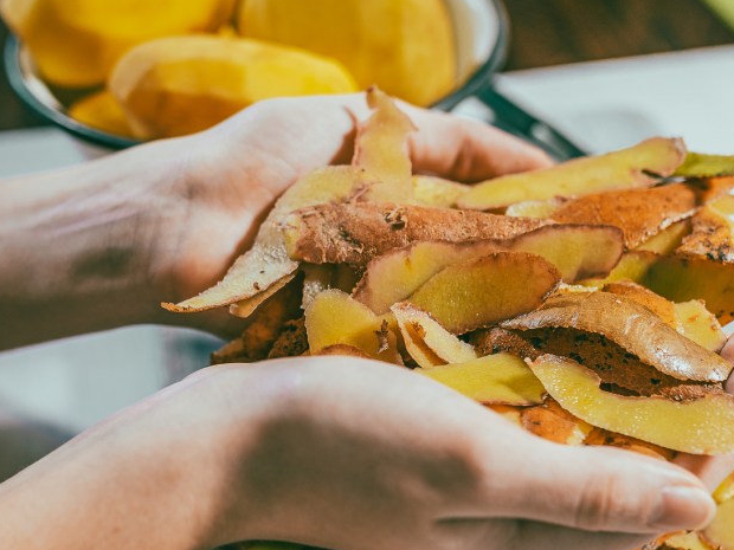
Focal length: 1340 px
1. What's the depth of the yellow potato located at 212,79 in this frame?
55.4 cm
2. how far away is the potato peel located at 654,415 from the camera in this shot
40.5 cm
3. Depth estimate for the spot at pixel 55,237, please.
51.6 cm
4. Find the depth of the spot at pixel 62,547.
39.0 cm
